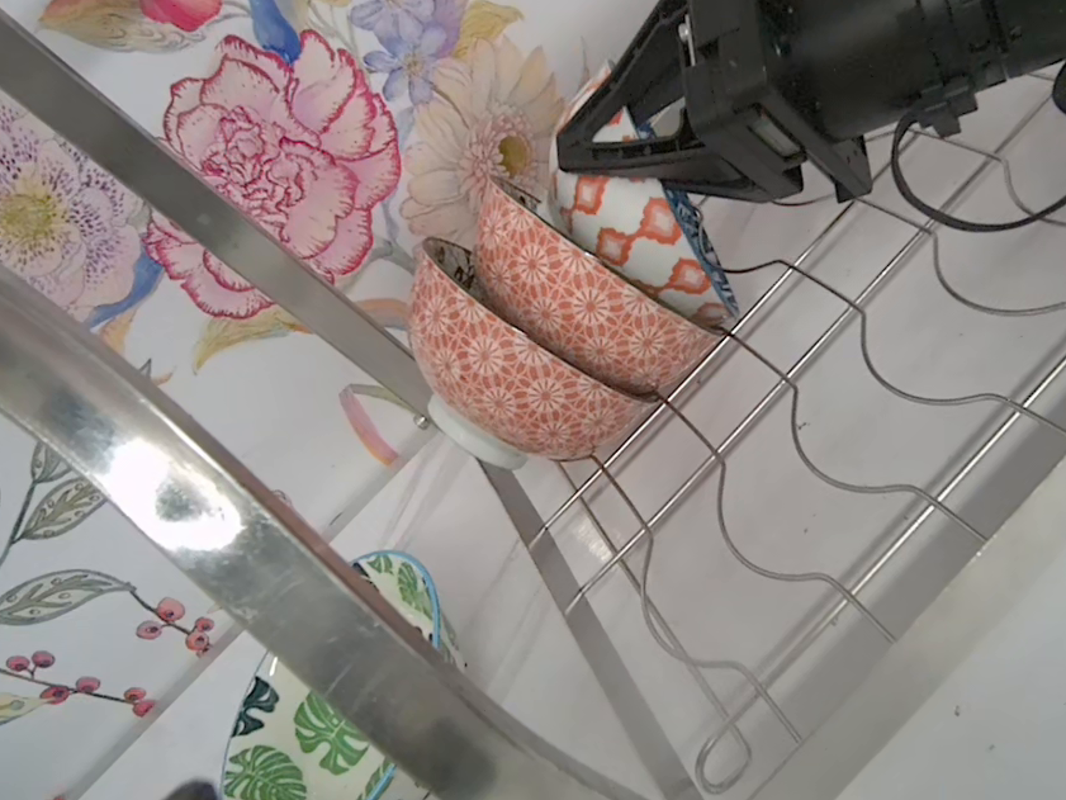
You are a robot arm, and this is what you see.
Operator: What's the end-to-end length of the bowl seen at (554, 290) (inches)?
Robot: 3.7 in.
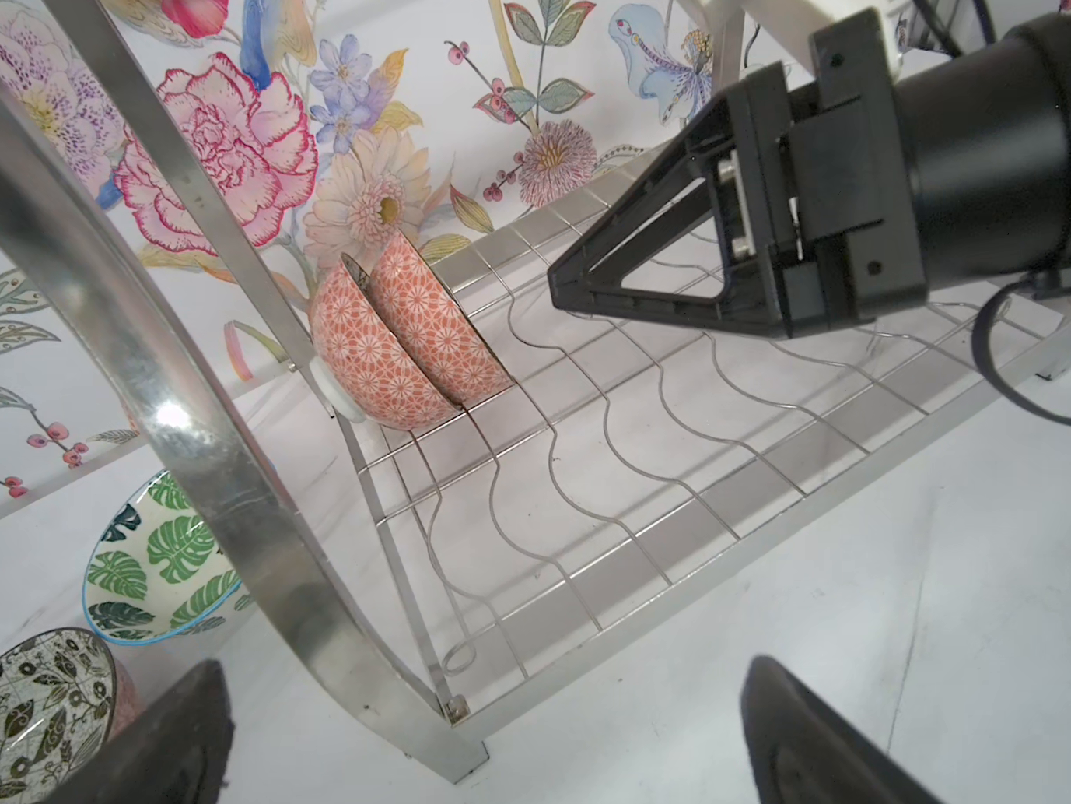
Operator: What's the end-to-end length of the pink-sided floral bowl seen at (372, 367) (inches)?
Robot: 3.7 in.
